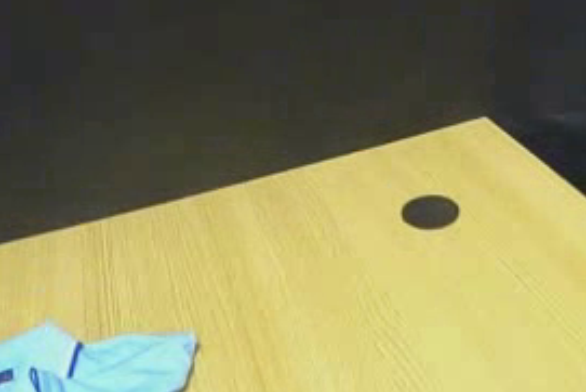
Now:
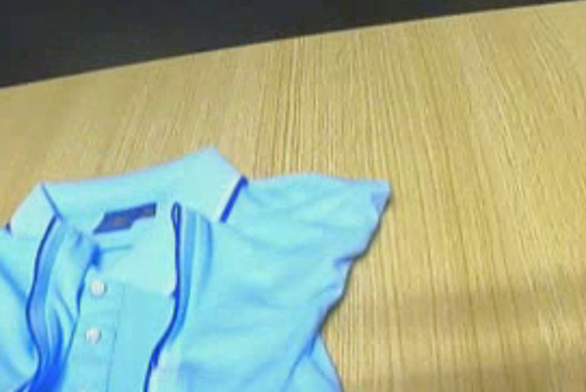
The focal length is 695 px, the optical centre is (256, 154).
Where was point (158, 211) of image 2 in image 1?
[16, 375]
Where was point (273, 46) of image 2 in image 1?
[81, 225]
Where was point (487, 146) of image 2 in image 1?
[269, 293]
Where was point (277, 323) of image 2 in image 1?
out of view
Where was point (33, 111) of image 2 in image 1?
out of view
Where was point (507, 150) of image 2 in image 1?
[285, 295]
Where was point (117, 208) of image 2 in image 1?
out of view
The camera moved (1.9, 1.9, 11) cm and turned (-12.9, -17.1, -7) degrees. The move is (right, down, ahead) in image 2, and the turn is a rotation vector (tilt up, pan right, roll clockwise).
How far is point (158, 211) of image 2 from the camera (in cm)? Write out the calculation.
In image 1: (16, 375)
Lens distortion: too large to triangulate
Estimated depth ≈ 42.9 cm
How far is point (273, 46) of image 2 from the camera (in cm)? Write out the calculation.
In image 1: (81, 225)
Lens distortion: too large to triangulate
Estimated depth ≈ 59.0 cm
